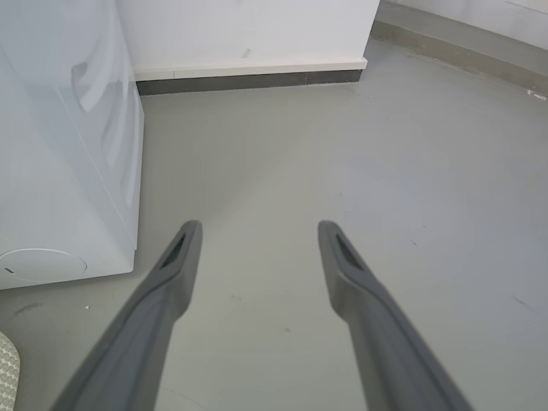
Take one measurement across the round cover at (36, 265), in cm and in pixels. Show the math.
Physical size: about 11.4 cm
Opposite edges: (2, 269), (84, 261)
Size in pixels = sqrt((84 - 2)^2 + (269 - 261)^2) = 82 px
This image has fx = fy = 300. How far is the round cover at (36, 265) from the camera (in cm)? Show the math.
Distance = focal length * physical size / size in pixels = 300 * 11.4 / 82 = 41.7 cm
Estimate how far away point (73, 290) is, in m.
0.505
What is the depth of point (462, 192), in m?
0.681
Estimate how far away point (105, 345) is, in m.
0.066
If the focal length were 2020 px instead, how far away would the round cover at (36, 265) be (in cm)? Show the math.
Distance = focal length * physical size / size in pixels = 2020 * 11.4 / 82 = 280.8 cm
